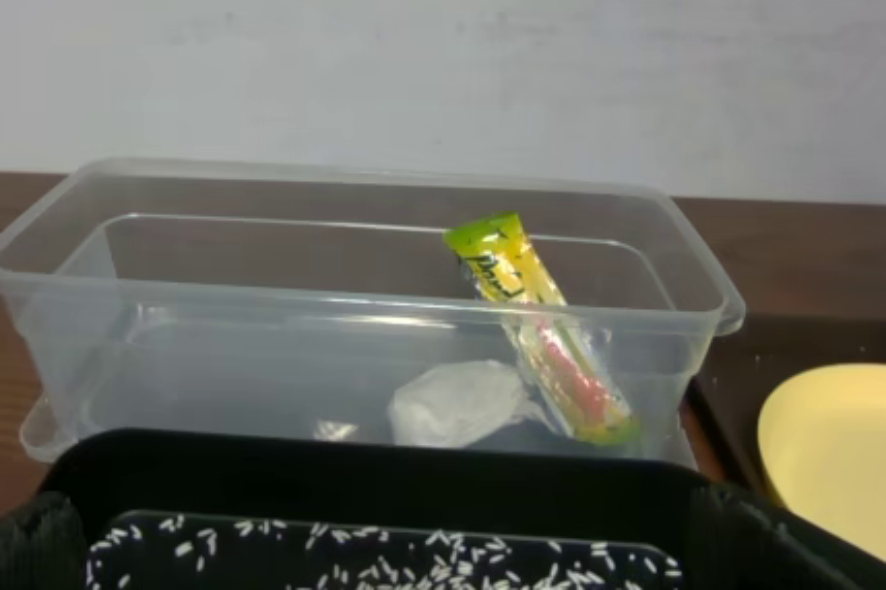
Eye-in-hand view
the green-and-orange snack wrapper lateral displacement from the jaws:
right by 5.5 centimeters
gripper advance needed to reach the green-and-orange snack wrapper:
24.6 centimeters
